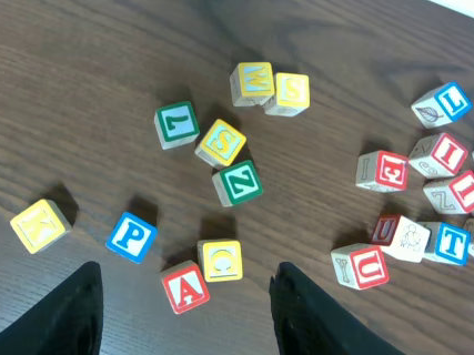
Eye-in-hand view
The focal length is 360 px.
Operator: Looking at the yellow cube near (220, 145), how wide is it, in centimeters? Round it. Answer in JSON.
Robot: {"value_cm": 3}
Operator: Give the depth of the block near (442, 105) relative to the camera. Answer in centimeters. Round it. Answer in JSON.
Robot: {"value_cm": 33}
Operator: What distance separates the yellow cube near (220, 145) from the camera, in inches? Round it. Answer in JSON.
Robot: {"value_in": 12}
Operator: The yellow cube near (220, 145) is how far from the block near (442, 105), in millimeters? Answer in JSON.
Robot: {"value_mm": 217}
